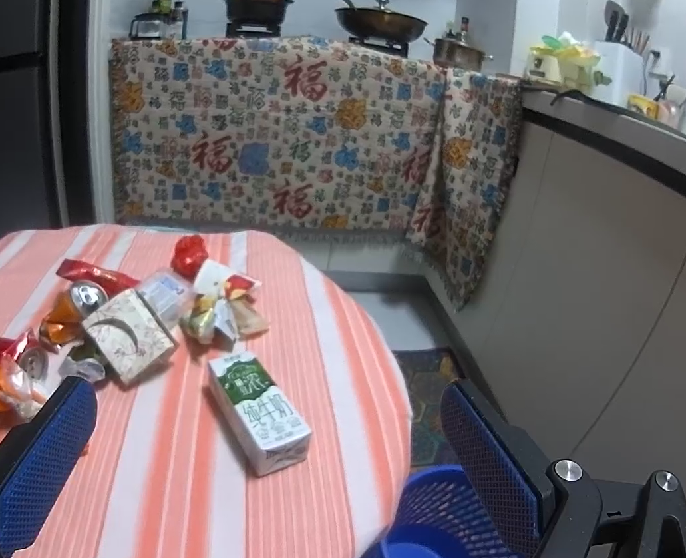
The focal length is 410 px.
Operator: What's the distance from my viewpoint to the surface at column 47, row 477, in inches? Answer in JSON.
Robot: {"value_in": 2.6}
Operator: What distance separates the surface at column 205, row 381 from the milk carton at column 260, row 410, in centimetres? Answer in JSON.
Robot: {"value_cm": 9.2}
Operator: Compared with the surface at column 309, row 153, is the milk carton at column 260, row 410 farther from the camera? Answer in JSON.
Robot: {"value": false}
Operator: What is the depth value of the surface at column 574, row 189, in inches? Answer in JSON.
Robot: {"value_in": 27.8}
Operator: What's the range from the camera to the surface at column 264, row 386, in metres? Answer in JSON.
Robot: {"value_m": 0.337}
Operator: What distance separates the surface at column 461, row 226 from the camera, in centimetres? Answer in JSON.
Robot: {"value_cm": 105.9}
